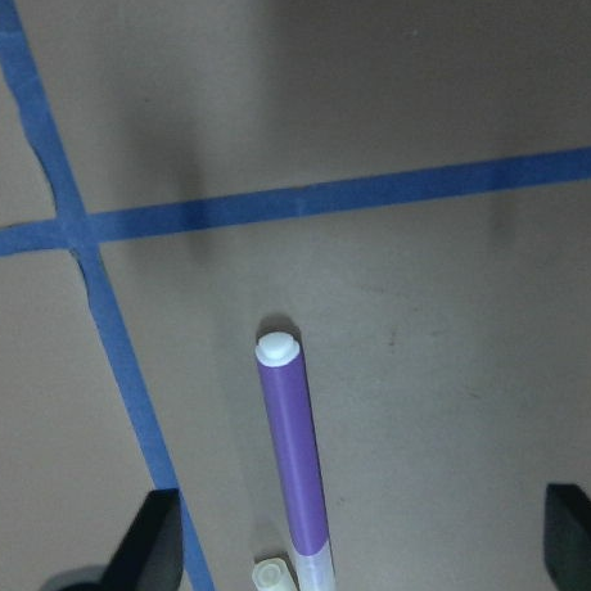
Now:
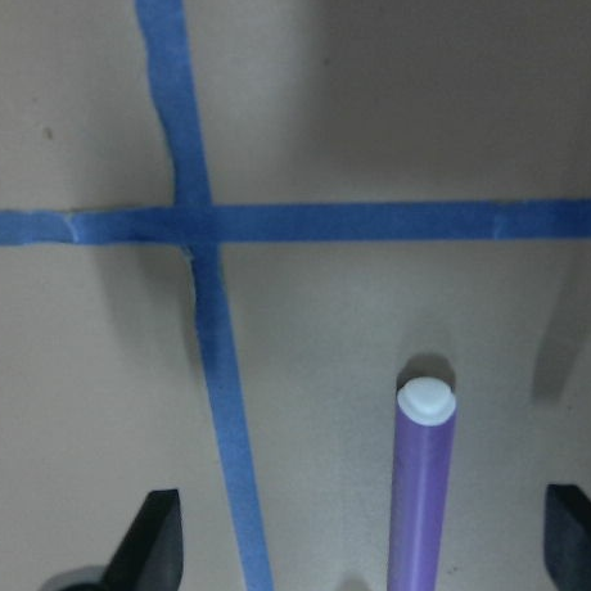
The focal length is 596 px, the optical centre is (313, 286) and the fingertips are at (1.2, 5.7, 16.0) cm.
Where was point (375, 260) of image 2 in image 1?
[217, 242]
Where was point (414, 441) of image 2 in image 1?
[270, 381]
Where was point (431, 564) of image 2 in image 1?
[313, 488]
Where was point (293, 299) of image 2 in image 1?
[162, 282]
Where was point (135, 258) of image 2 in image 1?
[34, 263]
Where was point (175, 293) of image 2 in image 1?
[70, 288]
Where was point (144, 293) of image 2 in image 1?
[46, 291]
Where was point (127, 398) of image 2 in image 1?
[47, 381]
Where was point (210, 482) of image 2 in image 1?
[127, 447]
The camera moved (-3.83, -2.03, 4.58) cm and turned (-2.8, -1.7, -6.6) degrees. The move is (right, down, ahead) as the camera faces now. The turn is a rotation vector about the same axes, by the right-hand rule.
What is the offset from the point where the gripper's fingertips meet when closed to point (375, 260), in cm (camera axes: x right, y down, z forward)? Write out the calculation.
In image 1: (217, 242)
Lens distortion: small
Without the rotation = (217, 242) rotated by (2.8, 1.7, 6.6) degrees = (242, 203)
Shift in x = 242 - 375 = -133 px
Pixels from centre = 242 - 313 = -71 px
Depth = (focal length · move right - pixels from centre · move ahead) / shift = (596 · (-3.83) - (-71) · 4.58) / (-133) = (-2282.68 - (-325.18)) / (-133) = -1957.5 / (-133) = 14.7 cm
Right of the camera = (x - centre x) · depth / focal length = (375 - 313) · 14.7 / 596 = 1.5 cm
Down from the camera = (y - centre y) · depth / focal length = (260 - 286) · 14.7 / 596 = -0.6 cm
Offset = (right, down, depth) - fingertips = (1.5, -0.6, 14.7) - (1.2, 5.7, 16.0) = (0.3, -6.3, -1.3) cm
Between the fingers? no
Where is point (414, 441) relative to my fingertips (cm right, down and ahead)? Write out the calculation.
In image 1: (270, 381)
Lens distortion: small
Without the rotation = (270, 381) rotated by (2.8, 1.7, 6.6) degrees = (279, 347)
Shift in x = 279 - 414 = -135 px
Pixels from centre = 279 - 313 = -34 px
Depth = (focal length · move right - pixels from centre · move ahead) / shift = (596 · (-3.83) - (-34) · 4.58) / (-135) = (-2282.68 - (-155.72)) / (-135) = -2126.96 / (-135) = 15.8 cm
Right of the camera = (x - centre x) · depth / focal length = (414 - 313) · 15.8 / 596 = 2.7 cm
Down from the camera = (y - centre y) · depth / focal length = (441 - 286) · 15.8 / 596 = 4.1 cm
Offset = (right, down, depth) - fingertips = (2.7, 4.1, 15.8) - (1.2, 5.7, 16.0) = (1.5, -1.6, -0.2) cm
Between the fingers? maybe
